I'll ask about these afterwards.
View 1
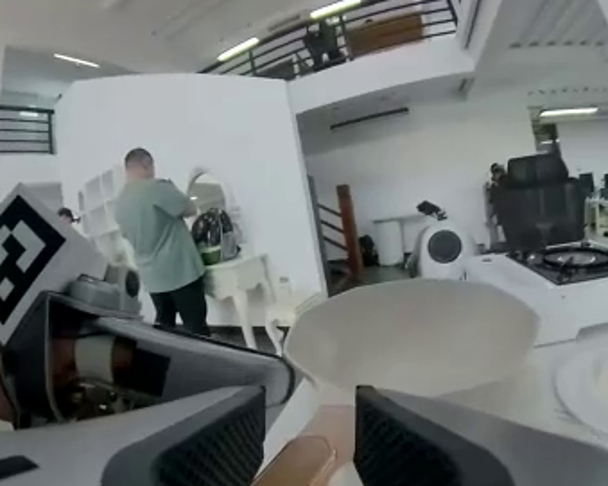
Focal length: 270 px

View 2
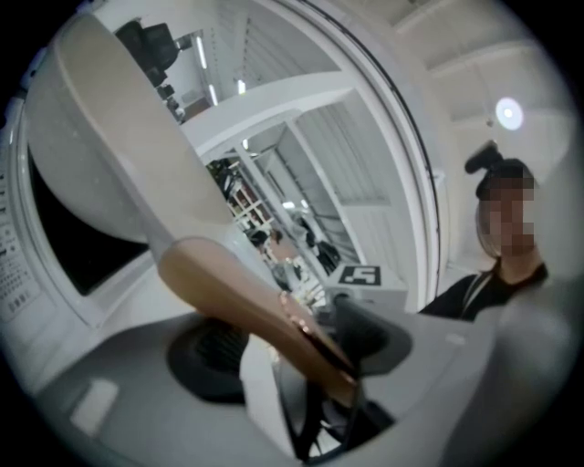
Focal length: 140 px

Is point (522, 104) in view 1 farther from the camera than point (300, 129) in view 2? Yes
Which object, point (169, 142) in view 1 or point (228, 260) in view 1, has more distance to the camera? Point (169, 142) in view 1
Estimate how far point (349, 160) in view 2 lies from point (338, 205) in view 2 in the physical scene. 132 cm
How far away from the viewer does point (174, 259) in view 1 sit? 161 cm
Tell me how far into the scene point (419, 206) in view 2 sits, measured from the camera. 134 cm
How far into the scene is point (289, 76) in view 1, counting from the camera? 359 cm
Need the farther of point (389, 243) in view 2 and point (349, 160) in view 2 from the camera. Point (389, 243) in view 2
